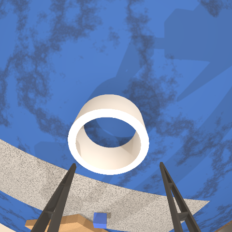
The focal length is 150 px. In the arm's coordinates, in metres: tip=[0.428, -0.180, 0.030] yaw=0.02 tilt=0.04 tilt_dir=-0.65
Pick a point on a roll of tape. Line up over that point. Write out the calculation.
Roll of tape: at (105, 155)
Spot straight below the gripper: (117, 125)
Error right in the image ≈ -0.020 m
Error up in the image ≈ -0.038 m
Image right, in the arm's axes = (cos(yaw), sin(yaw)) = (cos(0.02), sin(0.02)) = (1.000, 0.020)
Image up, in the arm's axes = (-sin(yaw), cos(yaw)) = (-0.020, 1.000)
Move = error right × image right + error up × image up = -0.020 × (1.000, 0.020) + (-0.038) × (-0.020, 1.000) = (-0.019, -0.038) m
New position = tip + move = (0.428, -0.180) + (-0.019, -0.038) = (0.409, -0.218) m
Length of the move = √((-0.019)² + (-0.038)²) = 0.042 m
Lined up before moving (within 0.02 m)? 0.042 ≥ 0.02, so no
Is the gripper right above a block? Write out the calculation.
Block: at (100, 220)
Spot straight below the gripper: (117, 125)
Error right in the image ≈ -0.056 m
Error up in the image ≈ -0.246 m
Image right, in the arm's axes = (cos(yaw), sin(yaw)) = (cos(0.02), sin(0.02)) = (1.000, 0.020)
Image up, in the arm's axes = (-sin(yaw), cos(yaw)) = (-0.020, 1.000)
Move = error right × image right + error up × image up = -0.056 × (1.000, 0.020) + (-0.246) × (-0.020, 1.000) = (-0.051, -0.247) m
New position = tip + move = (0.428, -0.180) + (-0.051, -0.247) = (0.377, -0.427) m
Length of the move = √((-0.051)² + (-0.247)²) = 0.252 m
Lined up (within 0.02 m)? 0.252 ≥ 0.02, so no
